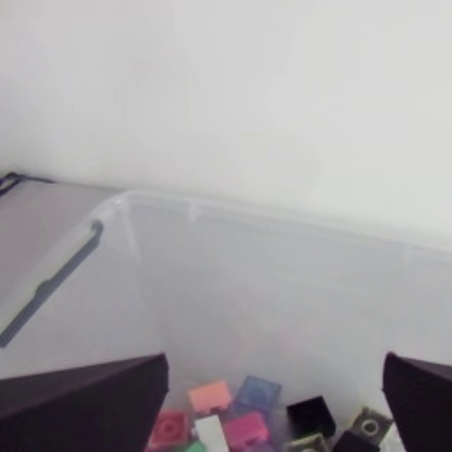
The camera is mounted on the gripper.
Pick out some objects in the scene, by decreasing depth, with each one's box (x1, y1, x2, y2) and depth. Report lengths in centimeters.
- purple translucent toy brick: [235, 376, 281, 415]; 32.4 cm
- pink toy brick: [187, 381, 231, 417]; 31.2 cm
- black toy brick: [286, 397, 335, 438]; 30.1 cm
- pink toy brick: [148, 410, 191, 450]; 30.0 cm
- dark green toy brick: [350, 408, 394, 447]; 29.6 cm
- pink toy brick: [222, 411, 268, 452]; 29.0 cm

